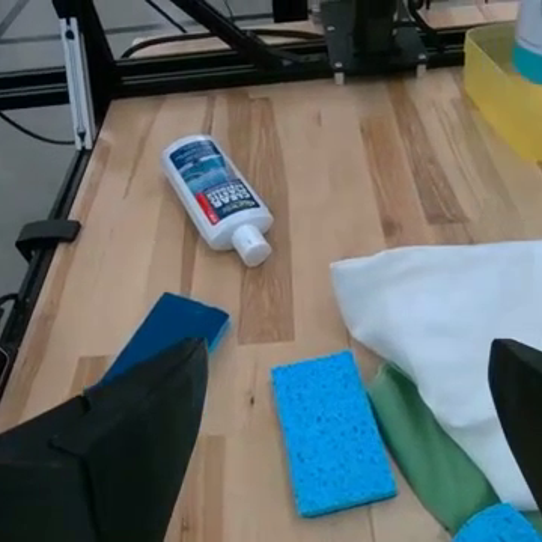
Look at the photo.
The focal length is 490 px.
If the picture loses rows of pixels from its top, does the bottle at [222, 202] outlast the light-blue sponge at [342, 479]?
no

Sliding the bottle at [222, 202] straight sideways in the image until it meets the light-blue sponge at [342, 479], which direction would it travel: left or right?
right

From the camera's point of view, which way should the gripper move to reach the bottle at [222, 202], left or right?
left

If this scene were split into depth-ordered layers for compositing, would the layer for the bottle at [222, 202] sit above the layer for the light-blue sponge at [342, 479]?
no

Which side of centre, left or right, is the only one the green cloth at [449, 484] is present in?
right

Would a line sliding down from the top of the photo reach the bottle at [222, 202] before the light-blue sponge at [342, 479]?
yes

